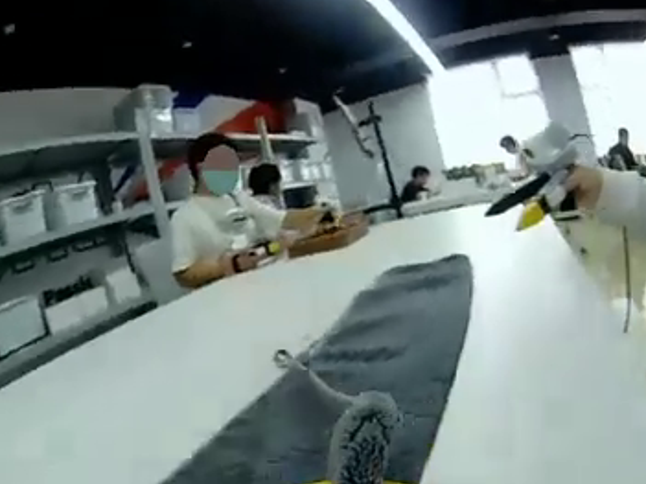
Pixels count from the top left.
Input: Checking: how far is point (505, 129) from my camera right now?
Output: about 5.60 m
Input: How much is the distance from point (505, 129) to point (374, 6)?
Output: about 3.48 m
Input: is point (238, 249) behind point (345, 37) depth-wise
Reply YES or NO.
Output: NO
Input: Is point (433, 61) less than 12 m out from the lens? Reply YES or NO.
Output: YES
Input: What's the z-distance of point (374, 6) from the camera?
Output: about 3.11 m
